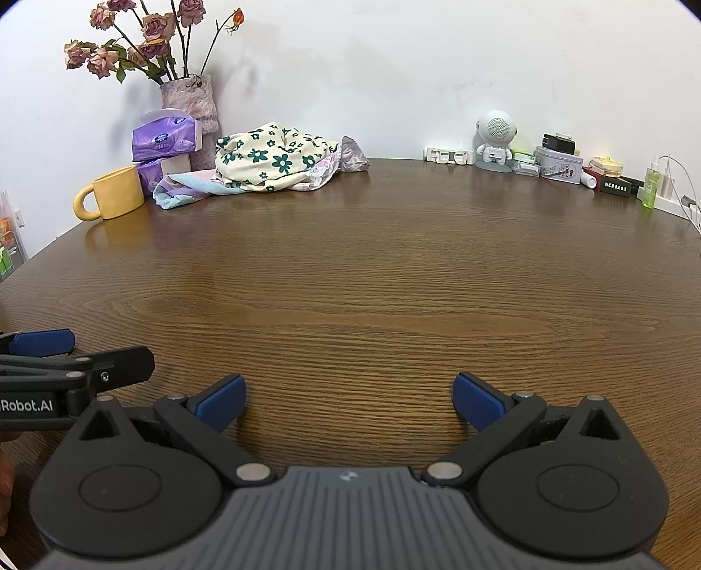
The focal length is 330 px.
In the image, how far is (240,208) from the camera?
0.412 m

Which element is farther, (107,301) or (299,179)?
(299,179)

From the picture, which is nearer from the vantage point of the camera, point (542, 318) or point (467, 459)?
point (467, 459)

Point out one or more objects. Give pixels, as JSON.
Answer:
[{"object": "green bottle", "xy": [652, 184]}]

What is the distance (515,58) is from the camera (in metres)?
0.500

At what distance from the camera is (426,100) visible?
0.597 meters

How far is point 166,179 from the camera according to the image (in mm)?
463

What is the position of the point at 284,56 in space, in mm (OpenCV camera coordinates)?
(-149, -536, 575)

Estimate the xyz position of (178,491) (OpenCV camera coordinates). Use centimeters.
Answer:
(-3.0, 3.4, 4.4)

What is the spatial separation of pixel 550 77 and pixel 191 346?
813 mm

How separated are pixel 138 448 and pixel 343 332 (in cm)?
15.0

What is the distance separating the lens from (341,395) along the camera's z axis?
0.157 meters

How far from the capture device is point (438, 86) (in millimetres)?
575

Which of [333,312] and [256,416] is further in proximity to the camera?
[333,312]

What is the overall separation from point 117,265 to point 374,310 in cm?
29.0

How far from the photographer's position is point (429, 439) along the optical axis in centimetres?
13.4

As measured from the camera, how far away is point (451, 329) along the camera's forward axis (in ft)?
0.639

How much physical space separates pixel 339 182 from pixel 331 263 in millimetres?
273
